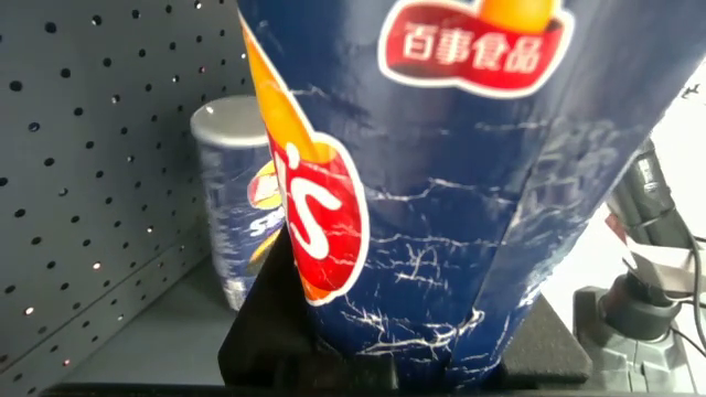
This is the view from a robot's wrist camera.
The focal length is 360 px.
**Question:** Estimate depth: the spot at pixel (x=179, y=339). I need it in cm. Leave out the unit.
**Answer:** 33.1

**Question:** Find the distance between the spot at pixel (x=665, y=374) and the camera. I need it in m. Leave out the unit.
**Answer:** 0.486

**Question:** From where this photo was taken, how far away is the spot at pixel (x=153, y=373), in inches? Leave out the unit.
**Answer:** 12.0

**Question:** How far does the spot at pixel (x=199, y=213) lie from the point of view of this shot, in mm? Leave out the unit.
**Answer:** 354

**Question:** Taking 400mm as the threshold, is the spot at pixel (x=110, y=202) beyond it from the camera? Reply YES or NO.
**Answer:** NO

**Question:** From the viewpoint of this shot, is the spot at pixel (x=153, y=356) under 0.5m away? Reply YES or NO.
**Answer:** YES

